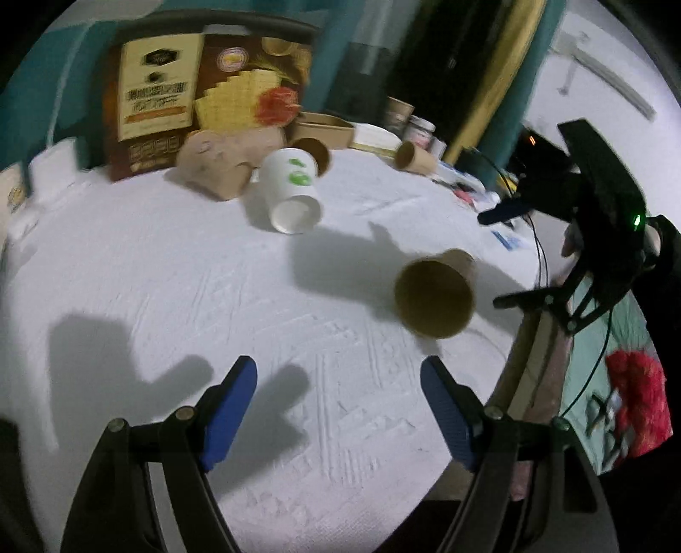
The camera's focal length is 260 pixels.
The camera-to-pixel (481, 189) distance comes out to 0.597m.
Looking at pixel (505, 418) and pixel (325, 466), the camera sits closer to pixel (505, 418).
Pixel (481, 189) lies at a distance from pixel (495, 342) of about 0.522m.
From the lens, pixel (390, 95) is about 1.039m away.
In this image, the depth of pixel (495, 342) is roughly 0.256m.
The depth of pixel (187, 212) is 0.257m.
